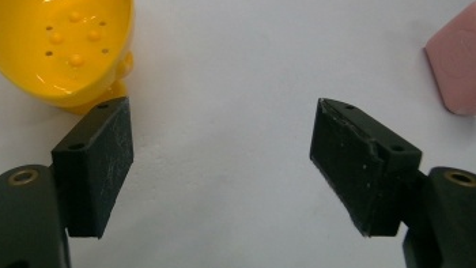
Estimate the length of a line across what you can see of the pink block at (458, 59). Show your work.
Actual span ≈ 8.0 cm
Edges: (458, 15), (458, 114)
Apparent span = 114 - 15 = 99 px
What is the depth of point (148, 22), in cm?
22.9
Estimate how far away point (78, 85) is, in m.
0.167
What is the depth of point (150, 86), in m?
0.200
